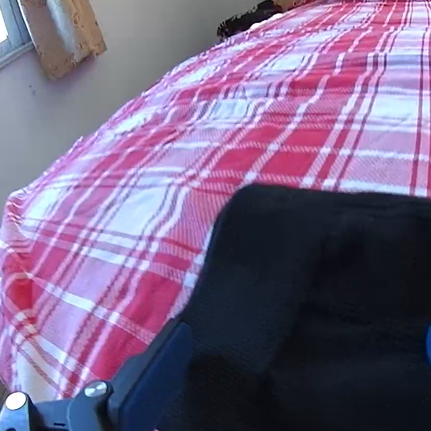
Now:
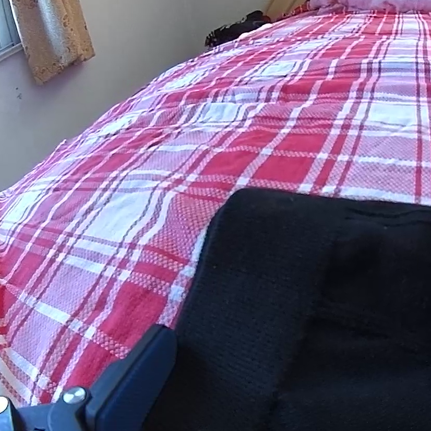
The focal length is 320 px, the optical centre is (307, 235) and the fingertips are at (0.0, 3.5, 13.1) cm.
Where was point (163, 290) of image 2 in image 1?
[179, 277]
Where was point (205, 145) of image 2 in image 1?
[217, 142]
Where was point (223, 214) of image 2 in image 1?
[228, 210]
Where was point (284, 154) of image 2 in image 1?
[290, 150]
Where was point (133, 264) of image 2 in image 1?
[152, 255]
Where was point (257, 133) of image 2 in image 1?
[265, 129]
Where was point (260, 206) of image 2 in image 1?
[259, 205]
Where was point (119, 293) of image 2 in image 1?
[140, 281]
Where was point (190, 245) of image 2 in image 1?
[203, 236]
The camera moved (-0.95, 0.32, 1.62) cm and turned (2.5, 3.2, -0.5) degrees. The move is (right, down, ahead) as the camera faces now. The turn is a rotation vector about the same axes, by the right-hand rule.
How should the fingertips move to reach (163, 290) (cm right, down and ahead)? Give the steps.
Match in image 1: (179, 277)
Lens distortion: too large to triangulate
Estimated depth ≈ 14.4 cm
Right of the camera ≈ -7.1 cm
Down from the camera ≈ 2.7 cm
From the fingertips = (right, down, depth) - fingertips = (-7.1, 2.7, 14.4) - (0.0, 3.5, 13.1) = (-7.1, -0.8, 1.3) cm
Would closing now pinch that exact spot? no
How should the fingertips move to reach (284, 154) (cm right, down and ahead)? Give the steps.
Match in image 1: (290, 150)
Lens distortion: small
With the camera's turn undone = (290, 150) rotated by (-2.5, -3.2, 0.5) degrees = (273, 164)
Disparity in x = 273 - 284 = -11 px
Pixels from centre = 273 - 307 = -34 px
Depth = (focal length × move right - pixels from centre × move ahead) / disparity = (320 × (-0.95) - (-34) × 1.62) / (-11) = (-304 - (-55.08)) / (-11) = -248.92 / (-11) = 22.6 cm
Right of the camera = (x - centre x) × depth / focal length = (284 - 307) × 22.6 / 320 = -1.6 cm
Down from the camera = (y - centre y) × depth / focal length = (154 - 235) × 22.6 / 320 = -5.7 cm
From the fingertips = (right, down, depth) - fingertips = (-1.6, -5.7, 22.6) - (0.0, 3.5, 13.1) = (-1.6, -9.2, 9.5) cm
Would closing now pinch that exact spot? no
